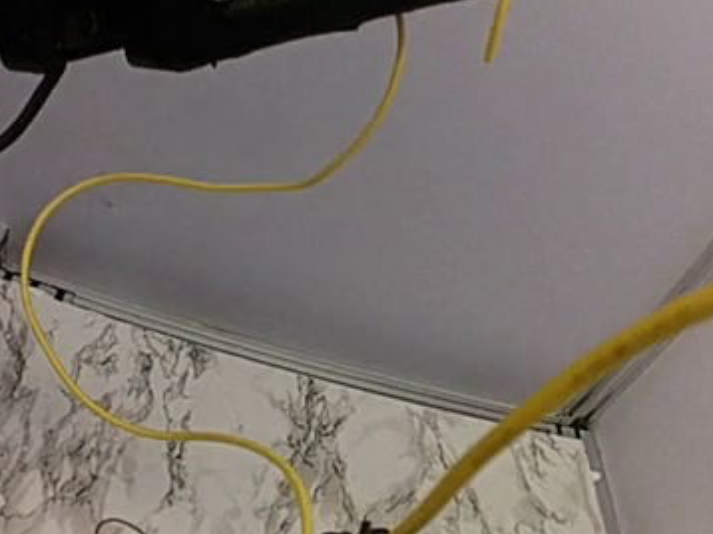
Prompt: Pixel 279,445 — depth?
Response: 63.3 centimeters

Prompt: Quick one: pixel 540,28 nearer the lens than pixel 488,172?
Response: Yes

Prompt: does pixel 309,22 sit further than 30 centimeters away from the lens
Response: No

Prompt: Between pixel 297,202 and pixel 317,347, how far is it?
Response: 20.1 centimeters

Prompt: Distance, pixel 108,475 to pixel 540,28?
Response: 52.4 centimeters

